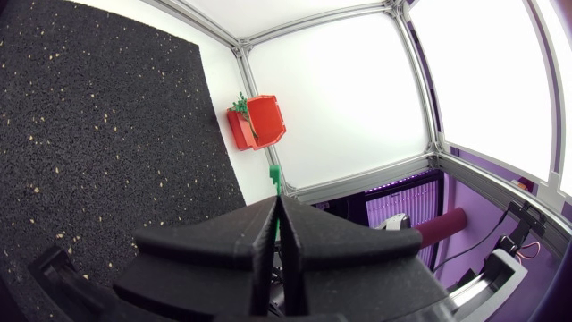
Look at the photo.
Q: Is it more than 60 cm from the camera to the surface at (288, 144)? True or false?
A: true
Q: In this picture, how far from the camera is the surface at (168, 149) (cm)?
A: approx. 30.8 cm
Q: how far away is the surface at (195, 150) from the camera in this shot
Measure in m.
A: approx. 0.382 m
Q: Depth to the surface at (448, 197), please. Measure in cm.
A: approx. 201.8 cm
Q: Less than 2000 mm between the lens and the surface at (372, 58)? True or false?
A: true
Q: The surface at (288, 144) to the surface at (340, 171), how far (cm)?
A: approx. 26.1 cm
